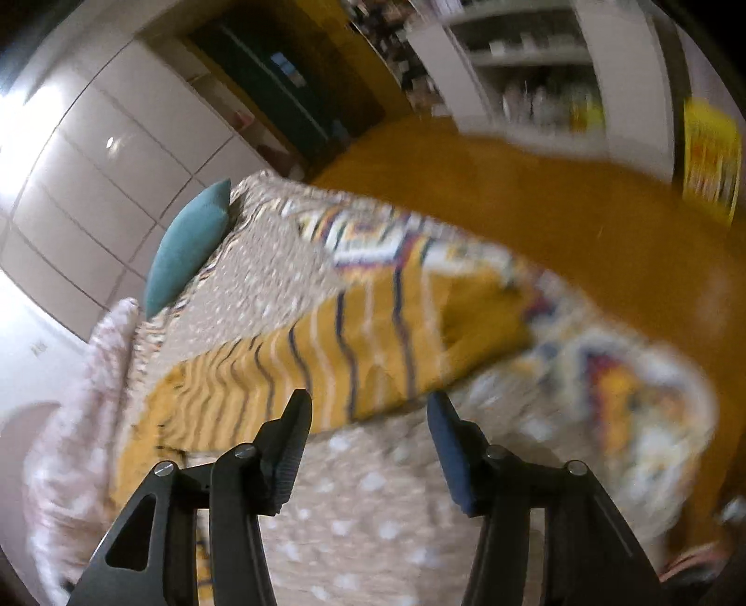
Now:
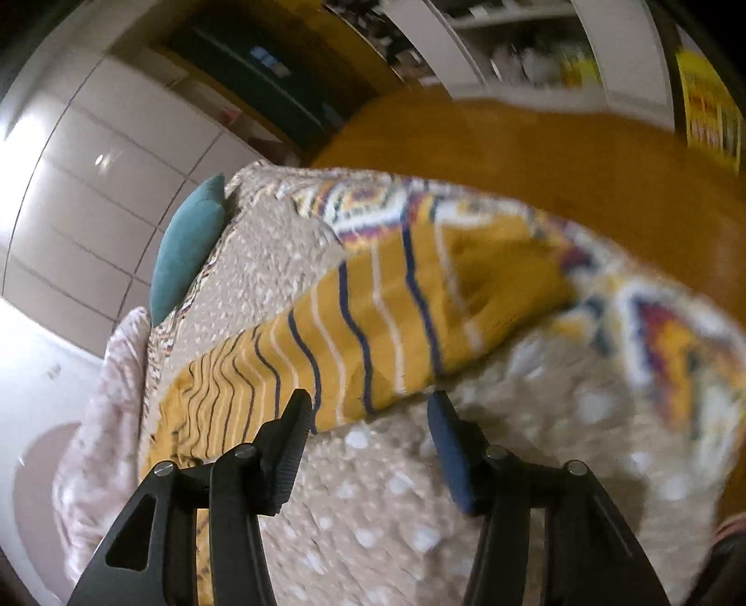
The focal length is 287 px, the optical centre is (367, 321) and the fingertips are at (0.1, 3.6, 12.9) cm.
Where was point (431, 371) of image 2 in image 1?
[405, 392]
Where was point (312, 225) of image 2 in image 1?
[314, 250]
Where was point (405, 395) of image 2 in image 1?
[383, 409]
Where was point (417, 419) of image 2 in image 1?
[392, 429]
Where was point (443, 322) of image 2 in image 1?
[420, 352]
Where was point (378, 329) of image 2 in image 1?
[366, 353]
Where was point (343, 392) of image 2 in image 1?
[331, 402]
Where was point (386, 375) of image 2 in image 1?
[369, 391]
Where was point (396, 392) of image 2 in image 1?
[376, 406]
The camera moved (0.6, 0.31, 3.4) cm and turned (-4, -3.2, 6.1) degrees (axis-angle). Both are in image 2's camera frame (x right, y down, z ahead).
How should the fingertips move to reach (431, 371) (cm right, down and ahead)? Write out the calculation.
In image 1: (405, 392)
Lens distortion: small
Without the rotation = (405, 392) rotated by (4, 3.2, -6.1) degrees = (427, 366)
Shift in y = 366 − 371 = -5 px, too small to triangulate
Depth ≈ 14.0 cm
Right of the camera = (x − centre x) × depth / focal length = (431 − 367) × 14.0 / 287 = 3.1 cm
Down from the camera = (y − centre y) × depth / focal length = (371 − 321) × 14.0 / 287 = 2.4 cm
Offset = (right, down, depth) − fingertips = (3.1, 2.4, 14.0) − (0.1, 3.6, 12.9) = (3.0, -1.2, 1.1) cm
Between the fingers? maybe
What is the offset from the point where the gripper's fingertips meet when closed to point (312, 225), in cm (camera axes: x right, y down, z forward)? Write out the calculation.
In image 1: (314, 250)
Lens distortion: small
Without the rotation = (314, 250) rotated by (4, 3.2, -6.1) degrees = (321, 234)
Shift in x = 321 − 312 = 9 px, too small to triangulate
Depth ≈ 32.8 cm
Right of the camera ≈ -6.7 cm
Down from the camera ≈ -11.5 cm
Offset = (right, down, depth) − fingertips = (-6.7, -11.5, 32.8) − (0.1, 3.6, 12.9) = (-6.8, -15.1, 19.9) cm
Between the fingers? no
